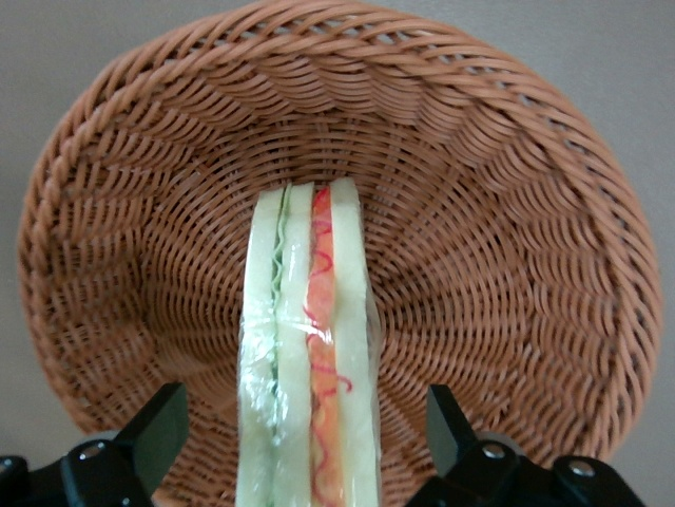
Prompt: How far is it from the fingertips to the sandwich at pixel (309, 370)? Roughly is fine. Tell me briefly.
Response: Around 17mm to the sandwich at pixel (309, 370).

